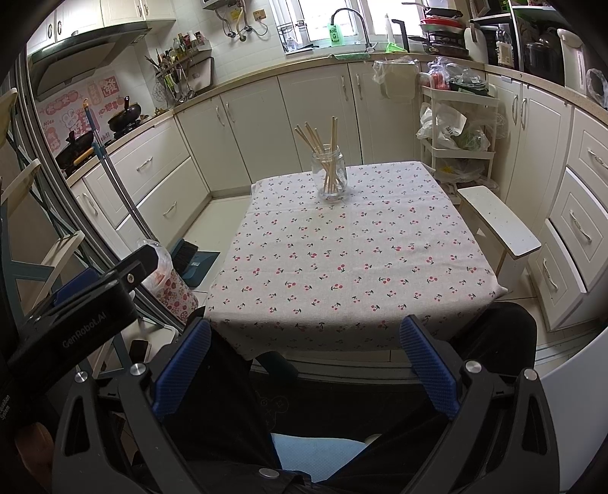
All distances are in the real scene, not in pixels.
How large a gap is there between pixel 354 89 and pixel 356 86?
0.02 m

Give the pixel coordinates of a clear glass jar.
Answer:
(331, 176)

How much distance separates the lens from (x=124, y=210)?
93.4cm

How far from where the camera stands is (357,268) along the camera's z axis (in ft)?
1.30

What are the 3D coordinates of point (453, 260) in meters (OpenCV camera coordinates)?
(0.259, 0.010, 0.352)

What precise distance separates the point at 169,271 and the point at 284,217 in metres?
0.55

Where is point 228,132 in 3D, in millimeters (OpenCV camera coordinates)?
(-478, -759, 1256)

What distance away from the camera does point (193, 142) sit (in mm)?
1331

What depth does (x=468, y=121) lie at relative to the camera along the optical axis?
2.433ft

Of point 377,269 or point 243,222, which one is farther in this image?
point 243,222

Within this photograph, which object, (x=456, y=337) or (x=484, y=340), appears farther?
(x=456, y=337)

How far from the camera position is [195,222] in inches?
59.18

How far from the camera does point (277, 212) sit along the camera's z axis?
57.5cm

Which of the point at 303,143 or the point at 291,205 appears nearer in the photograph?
the point at 291,205

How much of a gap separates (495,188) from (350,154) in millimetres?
844

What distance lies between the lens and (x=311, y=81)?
3.173ft

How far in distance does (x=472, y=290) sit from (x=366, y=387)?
1.554ft

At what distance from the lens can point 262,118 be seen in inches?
45.97
